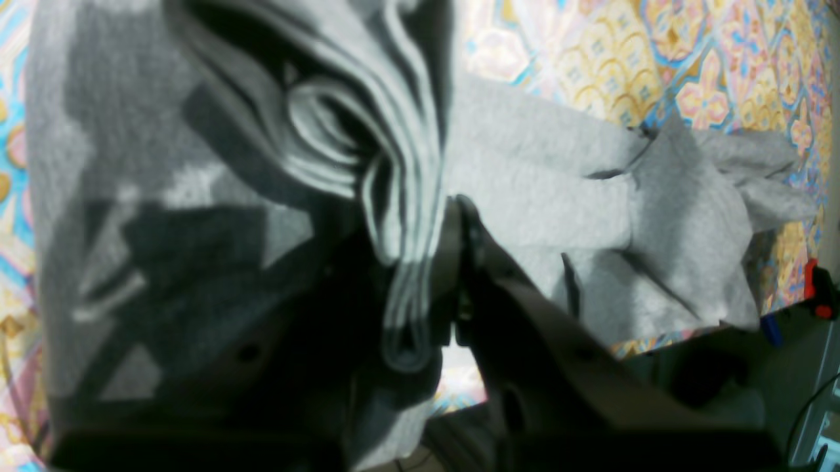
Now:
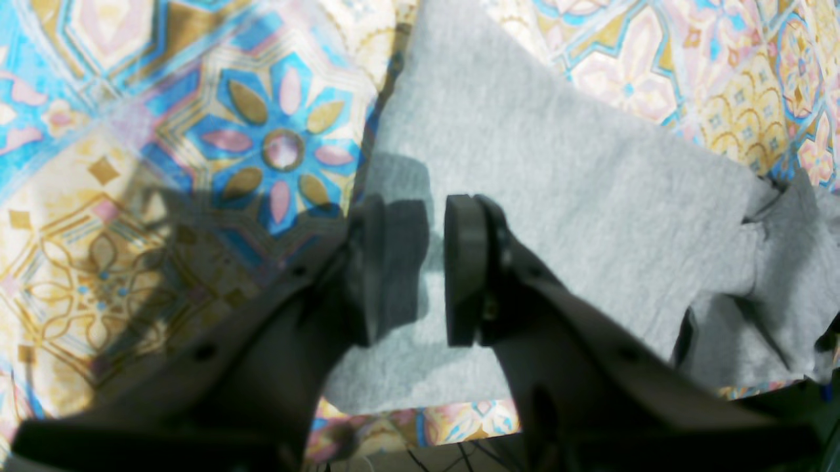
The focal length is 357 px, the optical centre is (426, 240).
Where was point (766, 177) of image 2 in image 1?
[638, 127]
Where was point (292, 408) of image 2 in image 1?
on the gripper
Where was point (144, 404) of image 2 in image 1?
on the gripper
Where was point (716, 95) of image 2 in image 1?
[571, 47]
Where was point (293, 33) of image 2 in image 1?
out of view
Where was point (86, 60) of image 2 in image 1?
out of view
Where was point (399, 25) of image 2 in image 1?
out of view
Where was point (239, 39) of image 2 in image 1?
out of view
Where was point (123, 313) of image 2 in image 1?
out of view
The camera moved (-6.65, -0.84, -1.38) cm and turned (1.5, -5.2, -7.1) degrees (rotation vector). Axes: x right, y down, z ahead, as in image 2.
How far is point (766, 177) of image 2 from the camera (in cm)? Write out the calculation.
In image 1: (638, 127)
Lens distortion: small
Corrected for the turn = (638, 127) rotated by (-1.5, 5.2, 7.1) degrees = (695, 161)
Parallax in x = 695 - 766 = -71 px
Pixels from centre = 695 - 426 = 269 px
Depth = (focal length * move right - pixels from centre * move ahead) / parallax = (357 * (-6.65) - 269 * (-1.38)) / (-71) = (-2374.05 - (-371.22)) / (-71) = -2002.83 / (-71) = 28.2 cm
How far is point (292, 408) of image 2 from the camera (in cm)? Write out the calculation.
In image 1: it moves with the camera, so can't triangulate
Depth ≈ 7.6 cm
